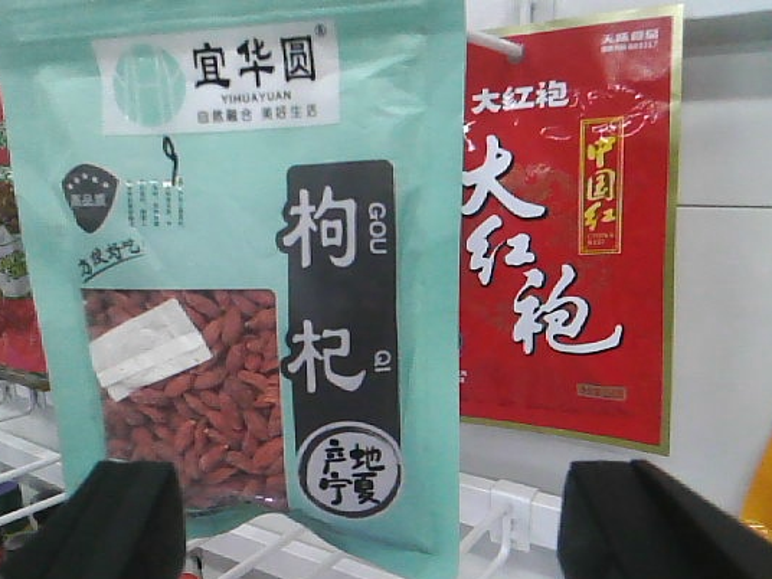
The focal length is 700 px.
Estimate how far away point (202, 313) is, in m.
0.204
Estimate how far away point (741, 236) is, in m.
0.365
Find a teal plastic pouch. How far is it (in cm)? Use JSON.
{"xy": [236, 169], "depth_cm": 19.8}
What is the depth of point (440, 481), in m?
0.205
